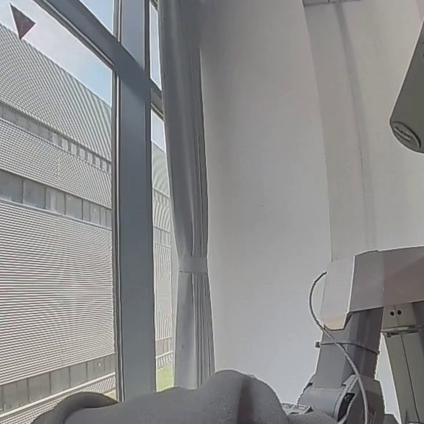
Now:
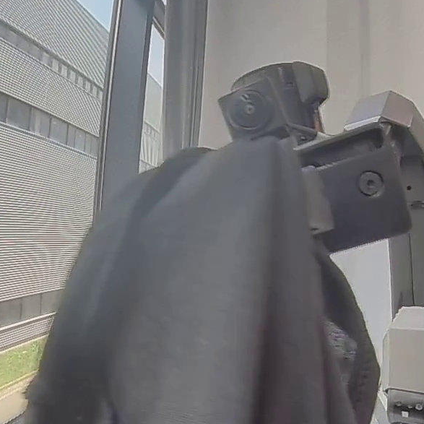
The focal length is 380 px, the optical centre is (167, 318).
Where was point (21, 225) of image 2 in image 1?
[42, 299]
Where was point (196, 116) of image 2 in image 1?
[202, 184]
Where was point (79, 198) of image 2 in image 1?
[98, 267]
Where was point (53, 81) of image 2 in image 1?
[67, 156]
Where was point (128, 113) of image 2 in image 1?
[142, 179]
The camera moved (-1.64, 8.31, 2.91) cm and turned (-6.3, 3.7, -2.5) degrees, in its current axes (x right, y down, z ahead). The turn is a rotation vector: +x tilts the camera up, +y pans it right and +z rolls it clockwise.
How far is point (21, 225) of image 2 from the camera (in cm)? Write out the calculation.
Same point in image 1: (42, 299)
Lens distortion: too large to triangulate
Depth by eye ≈ 111.0 cm
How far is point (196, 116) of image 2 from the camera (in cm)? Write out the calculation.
Same point in image 1: (202, 184)
Lens distortion: too large to triangulate
Depth by eye ≈ 175.6 cm
